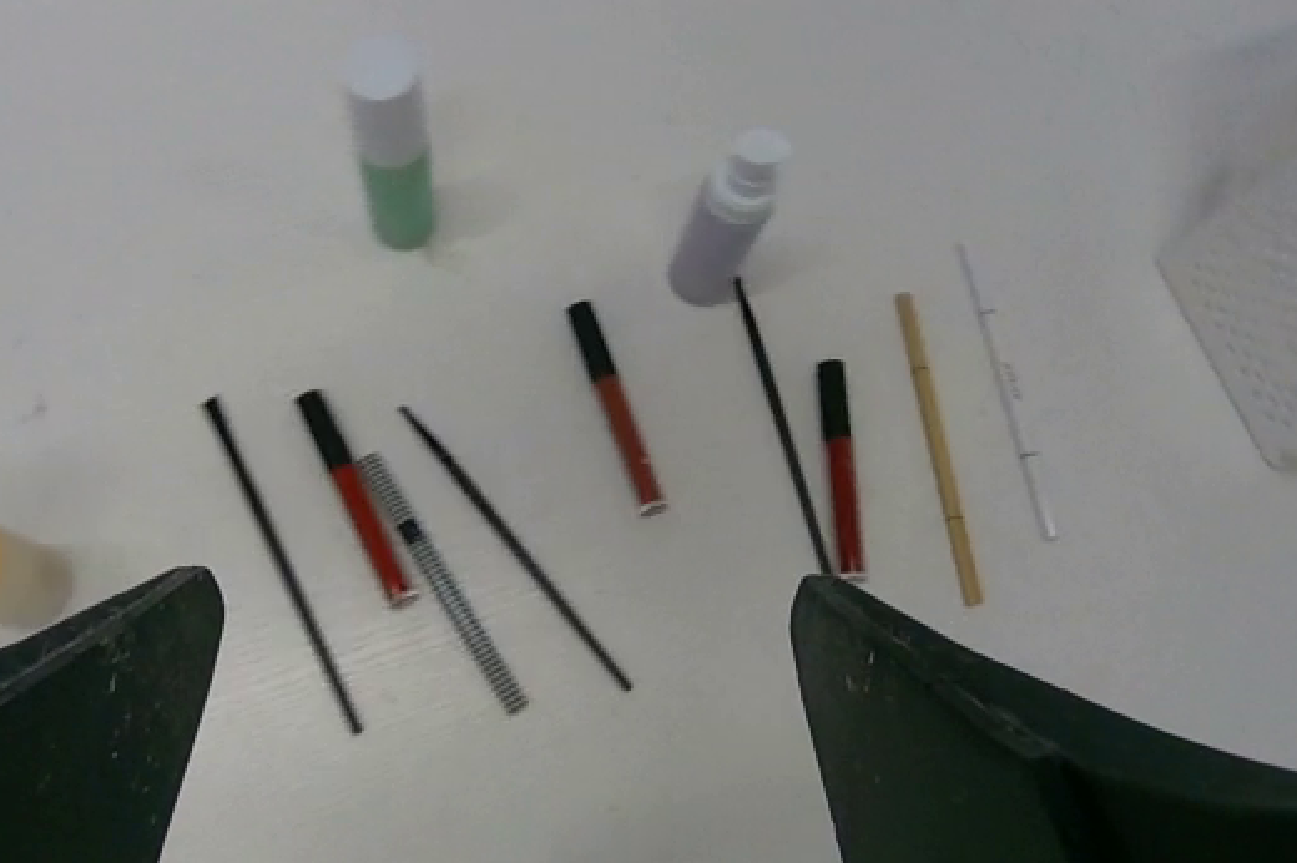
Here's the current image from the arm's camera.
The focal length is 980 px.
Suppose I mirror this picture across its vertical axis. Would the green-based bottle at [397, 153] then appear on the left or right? right
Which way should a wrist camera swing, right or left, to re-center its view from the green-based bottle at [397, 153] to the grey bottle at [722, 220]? right
